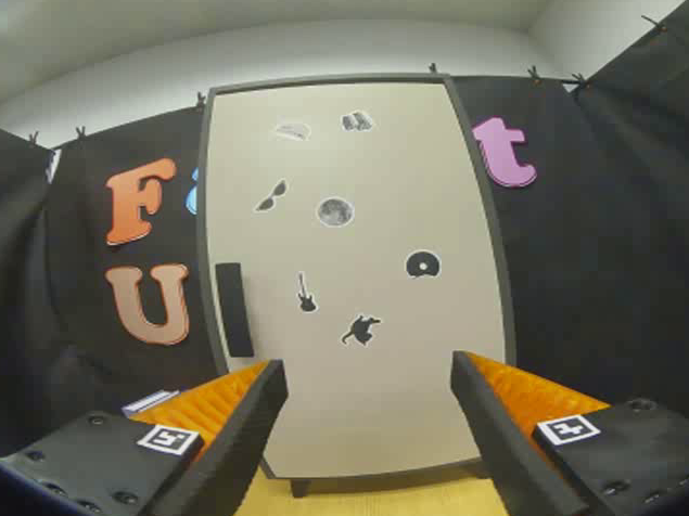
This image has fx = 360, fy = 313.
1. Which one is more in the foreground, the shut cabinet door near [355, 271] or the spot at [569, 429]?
The spot at [569, 429]
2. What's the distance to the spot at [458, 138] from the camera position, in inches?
Approx. 19.1 inches
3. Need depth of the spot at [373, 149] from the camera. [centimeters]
Approx. 48.5 centimeters
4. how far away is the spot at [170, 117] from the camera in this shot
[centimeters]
Approx. 126.2 centimeters
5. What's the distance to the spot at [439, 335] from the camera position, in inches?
Approx. 18.3 inches
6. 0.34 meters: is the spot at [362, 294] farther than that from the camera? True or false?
True
